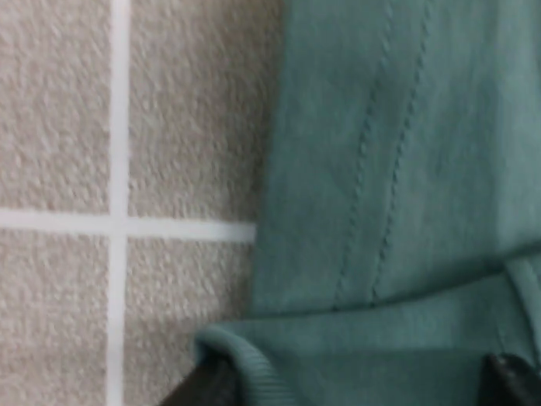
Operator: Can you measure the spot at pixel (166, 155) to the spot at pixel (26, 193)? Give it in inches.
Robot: 0.9 inches
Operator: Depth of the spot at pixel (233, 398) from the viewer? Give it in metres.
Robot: 0.105 metres
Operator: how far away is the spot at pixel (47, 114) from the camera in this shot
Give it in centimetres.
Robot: 11.4 centimetres
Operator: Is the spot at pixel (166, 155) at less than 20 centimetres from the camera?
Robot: yes
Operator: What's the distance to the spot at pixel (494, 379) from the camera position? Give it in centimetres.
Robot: 10.2 centimetres
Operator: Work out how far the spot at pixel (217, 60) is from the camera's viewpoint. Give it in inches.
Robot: 4.4 inches
